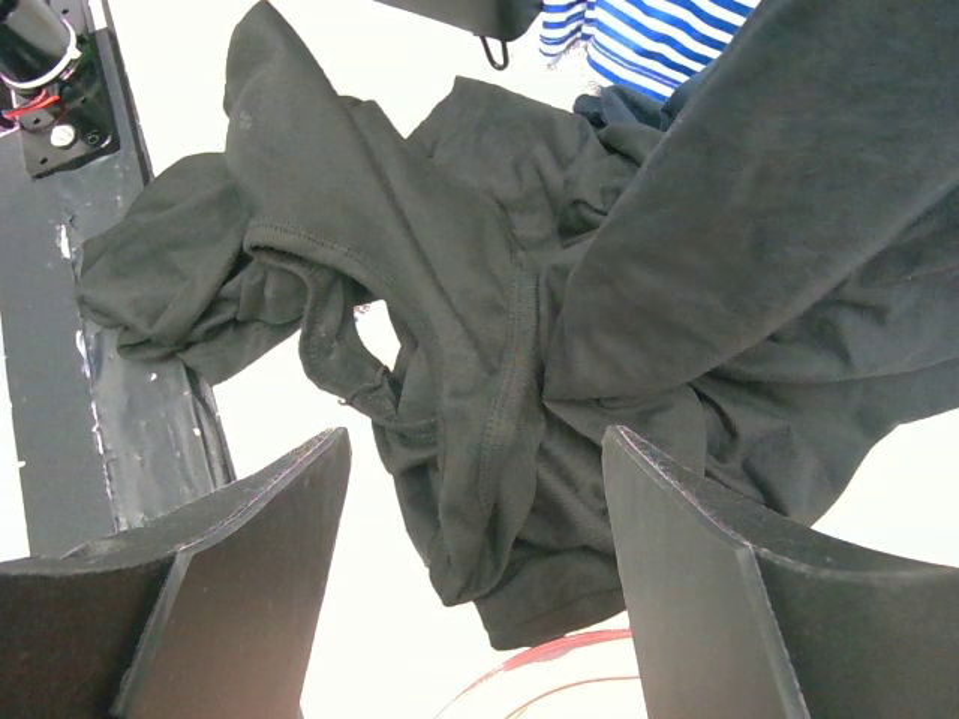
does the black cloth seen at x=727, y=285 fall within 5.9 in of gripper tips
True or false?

true

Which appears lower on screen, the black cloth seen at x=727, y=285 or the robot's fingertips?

the robot's fingertips

